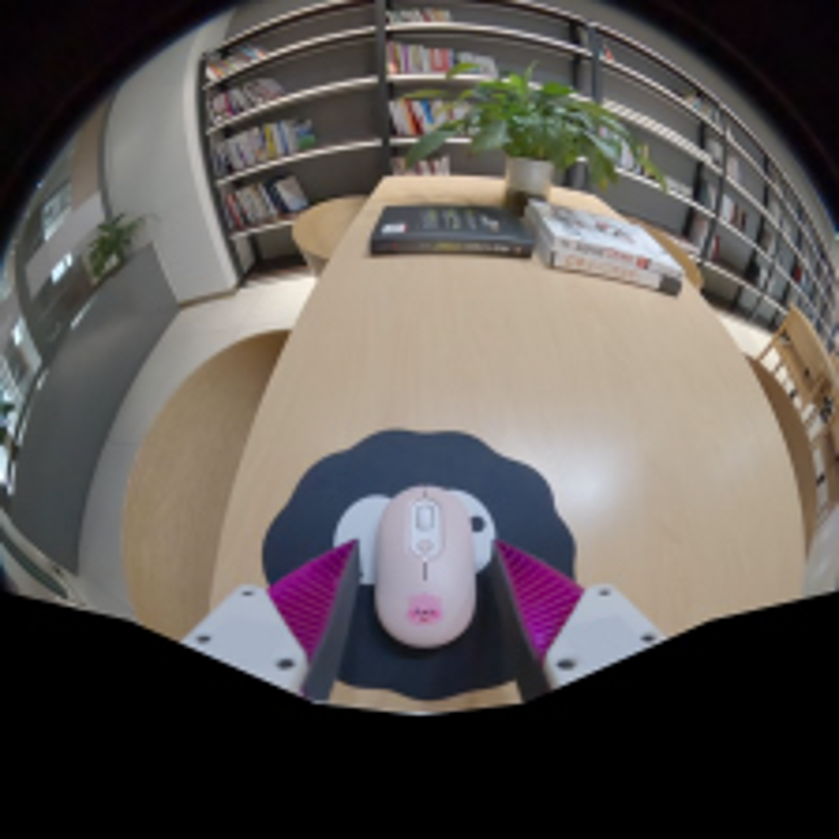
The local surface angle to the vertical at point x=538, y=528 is 88°.
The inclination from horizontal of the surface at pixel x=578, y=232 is 1°.
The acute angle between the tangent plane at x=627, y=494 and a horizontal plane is 0°.
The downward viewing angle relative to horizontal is 54°.
